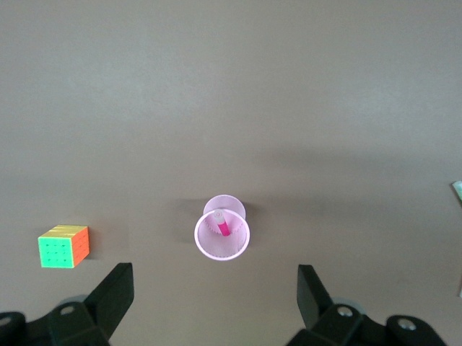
The distance separating the pink marker seen at (221, 220) from the fingertips is 13.6 inches.
